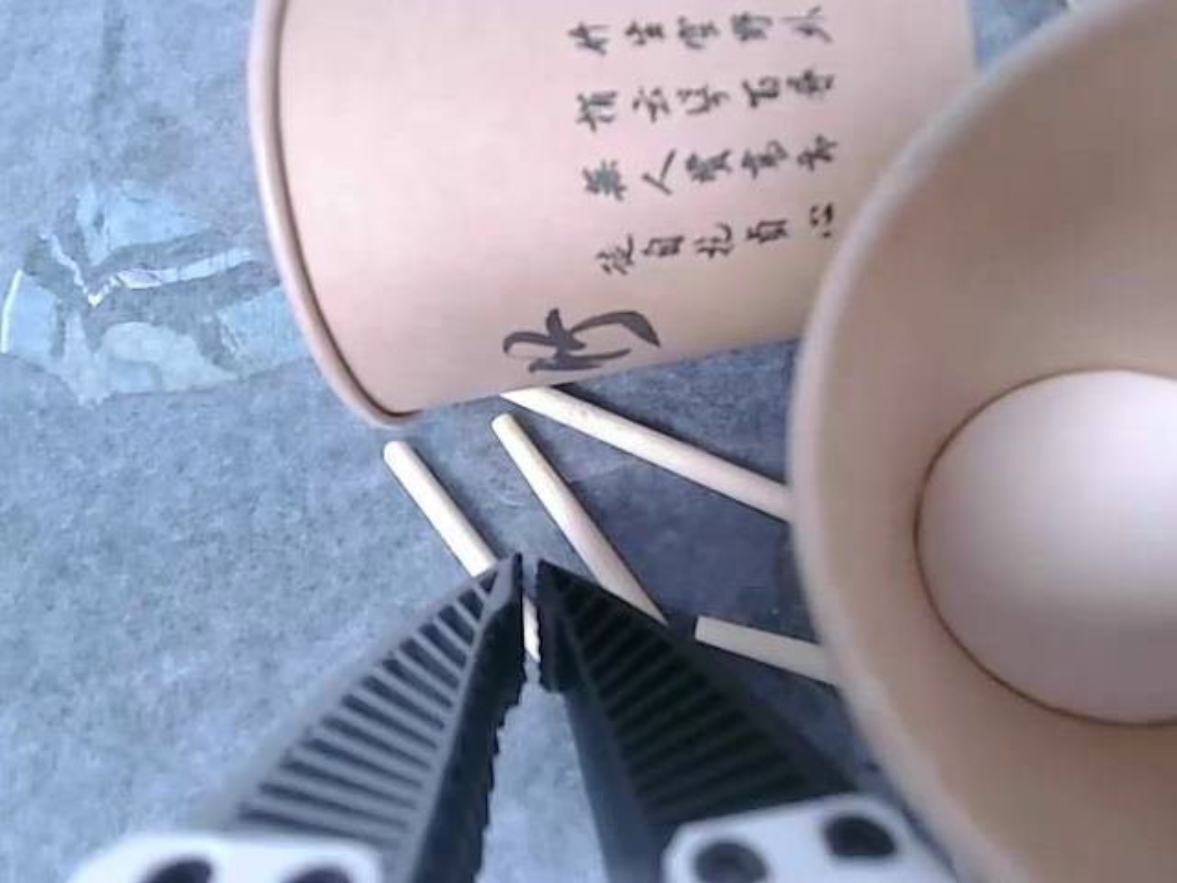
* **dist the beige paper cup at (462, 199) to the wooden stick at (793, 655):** 9.3 centimetres
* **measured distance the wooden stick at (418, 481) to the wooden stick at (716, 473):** 5.8 centimetres
